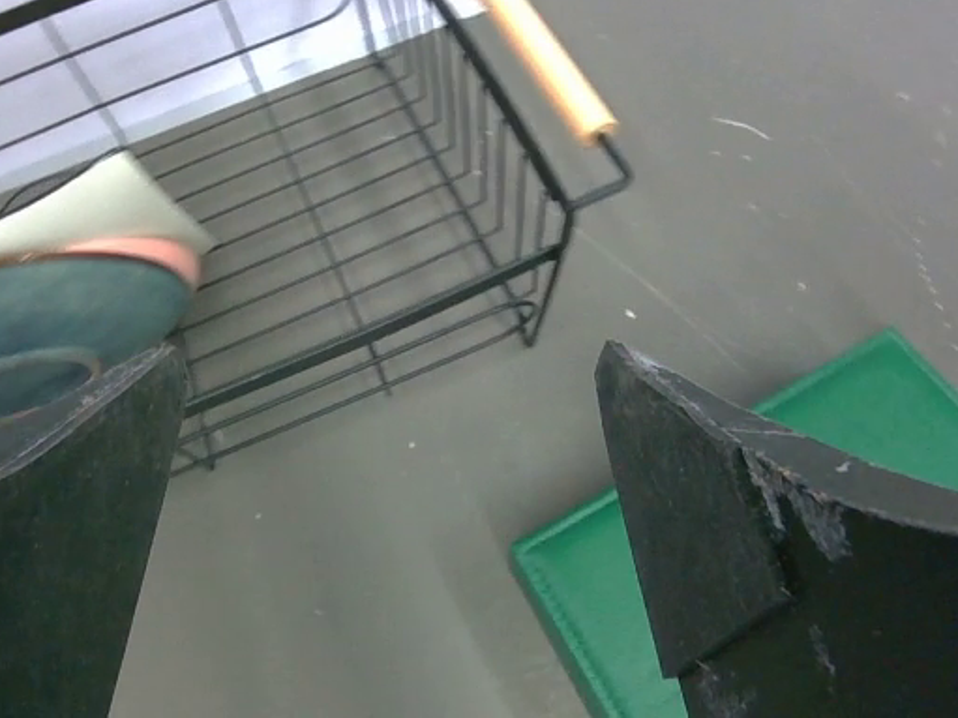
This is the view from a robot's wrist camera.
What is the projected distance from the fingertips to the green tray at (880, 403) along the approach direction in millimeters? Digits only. 101
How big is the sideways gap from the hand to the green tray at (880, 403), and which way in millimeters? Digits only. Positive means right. +245
